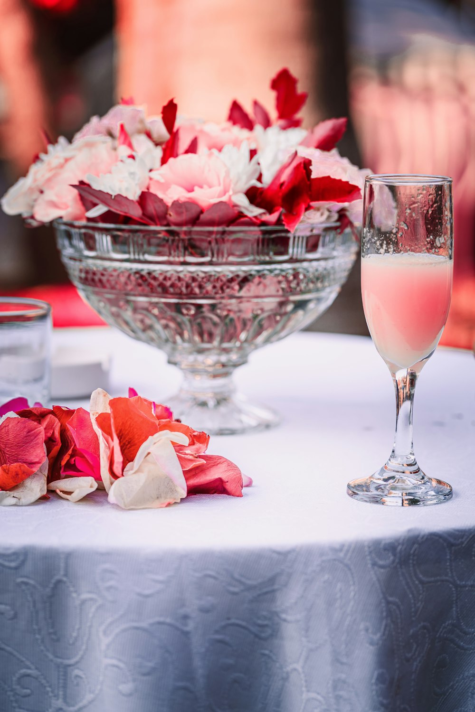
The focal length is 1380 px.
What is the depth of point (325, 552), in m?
0.763
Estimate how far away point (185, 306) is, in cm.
98.3
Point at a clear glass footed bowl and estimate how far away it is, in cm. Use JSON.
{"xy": [209, 299], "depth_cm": 97.7}
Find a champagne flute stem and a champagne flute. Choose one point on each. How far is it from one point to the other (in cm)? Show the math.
Champagne flute stem: pixel (403, 424), depth ≈ 86.0 cm
Champagne flute: pixel (403, 312), depth ≈ 84.3 cm
Gap across the image ≈ 6.9 cm
Depth gap = 86.0 − 84.3 = 1.7 cm
Total distance = √(gap across the image² + depth gap²) = √(6.9² + 1.7²) = 7.1 cm
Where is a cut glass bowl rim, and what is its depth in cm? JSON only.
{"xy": [198, 229], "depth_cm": 93.8}
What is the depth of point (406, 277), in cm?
83.6
